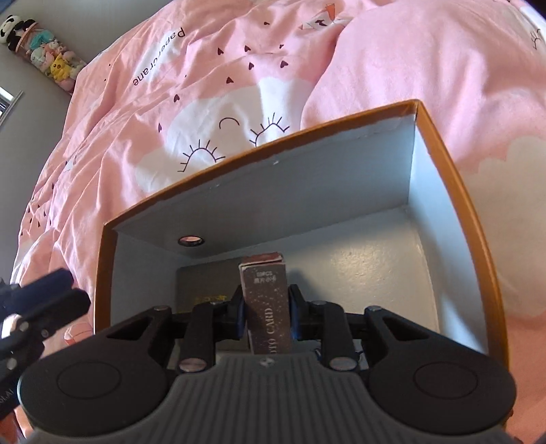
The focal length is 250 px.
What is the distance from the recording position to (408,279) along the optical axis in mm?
172

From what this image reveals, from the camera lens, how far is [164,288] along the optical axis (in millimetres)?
207

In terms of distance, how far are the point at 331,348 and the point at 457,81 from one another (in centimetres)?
20.4

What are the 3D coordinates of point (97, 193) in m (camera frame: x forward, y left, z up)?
(0.316, 0.254, 0.054)

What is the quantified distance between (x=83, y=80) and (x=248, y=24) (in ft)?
2.69

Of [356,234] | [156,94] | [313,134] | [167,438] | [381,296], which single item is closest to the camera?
[167,438]

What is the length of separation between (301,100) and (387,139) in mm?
154

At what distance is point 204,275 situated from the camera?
212 millimetres

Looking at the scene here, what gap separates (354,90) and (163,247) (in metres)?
0.22

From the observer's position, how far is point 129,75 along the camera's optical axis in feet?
1.54

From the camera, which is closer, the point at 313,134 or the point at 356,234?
the point at 313,134

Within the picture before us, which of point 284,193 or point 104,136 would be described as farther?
point 104,136

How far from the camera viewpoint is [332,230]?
0.690 feet

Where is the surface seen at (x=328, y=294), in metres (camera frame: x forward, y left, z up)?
(0.196, -0.048, -0.052)

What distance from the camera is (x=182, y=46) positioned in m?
0.40

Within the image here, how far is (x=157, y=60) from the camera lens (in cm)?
42.9

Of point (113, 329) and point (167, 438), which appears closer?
point (167, 438)

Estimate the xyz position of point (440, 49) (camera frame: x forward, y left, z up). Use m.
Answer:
(0.135, -0.142, 0.150)

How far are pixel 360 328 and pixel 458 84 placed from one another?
189mm

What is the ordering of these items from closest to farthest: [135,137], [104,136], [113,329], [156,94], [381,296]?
1. [113,329]
2. [381,296]
3. [135,137]
4. [104,136]
5. [156,94]

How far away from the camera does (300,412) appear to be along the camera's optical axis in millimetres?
40

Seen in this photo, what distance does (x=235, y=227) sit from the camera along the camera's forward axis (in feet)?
0.64

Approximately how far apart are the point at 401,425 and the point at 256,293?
92 mm
